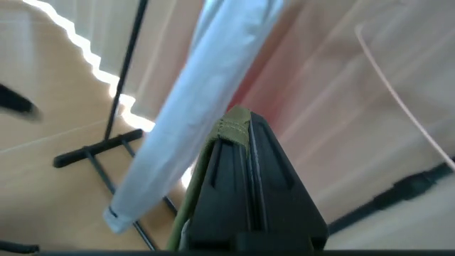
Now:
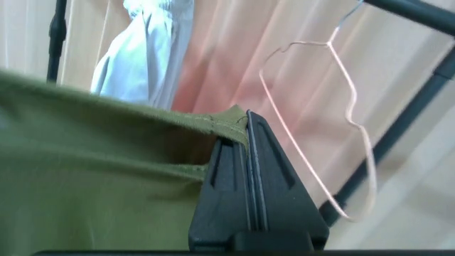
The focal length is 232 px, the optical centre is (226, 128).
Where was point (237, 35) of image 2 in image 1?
out of view
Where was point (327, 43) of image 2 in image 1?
out of view
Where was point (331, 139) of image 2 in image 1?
[412, 119]
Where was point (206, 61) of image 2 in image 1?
[295, 9]
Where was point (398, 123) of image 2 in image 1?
out of view
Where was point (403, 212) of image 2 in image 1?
out of view
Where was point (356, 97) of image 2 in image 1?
out of view
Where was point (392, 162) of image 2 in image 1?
out of view
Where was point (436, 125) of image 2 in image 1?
out of view
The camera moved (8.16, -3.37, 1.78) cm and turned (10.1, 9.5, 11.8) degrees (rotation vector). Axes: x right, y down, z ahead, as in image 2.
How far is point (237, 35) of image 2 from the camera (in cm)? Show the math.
Same point in image 1: out of view, so can't triangulate
Depth ≈ 64.5 cm
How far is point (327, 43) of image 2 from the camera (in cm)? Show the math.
Same point in image 1: out of view, so can't triangulate
Depth ≈ 58.5 cm
